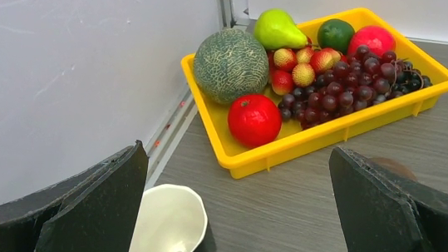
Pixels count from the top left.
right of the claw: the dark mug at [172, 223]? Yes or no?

no

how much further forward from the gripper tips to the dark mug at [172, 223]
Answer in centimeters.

6.0 centimeters along the approach axis.

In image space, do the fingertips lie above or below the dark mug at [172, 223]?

In the photo, the fingertips are above the dark mug at [172, 223].

